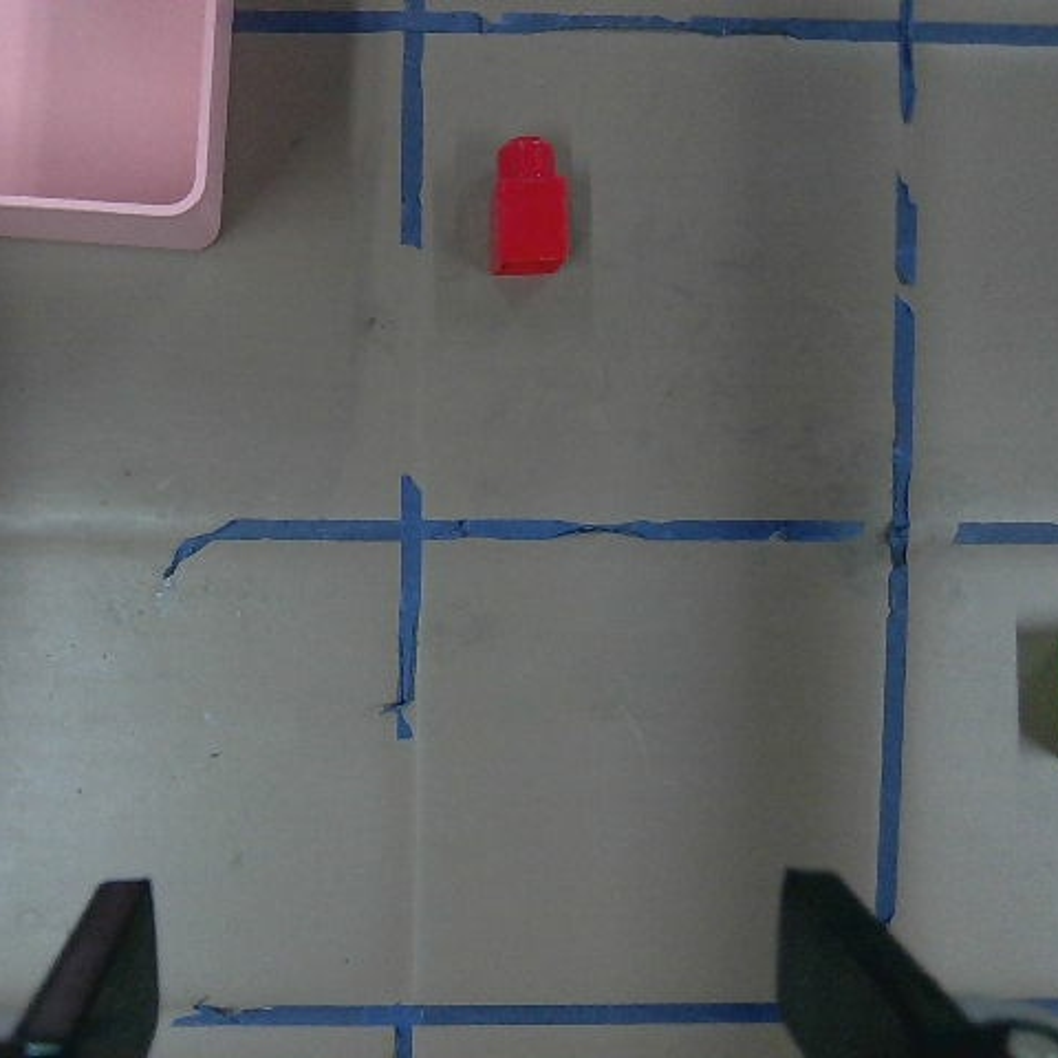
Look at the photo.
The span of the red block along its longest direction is 6.2 cm.
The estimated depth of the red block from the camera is 45.8 cm.
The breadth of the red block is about 3.3 cm.
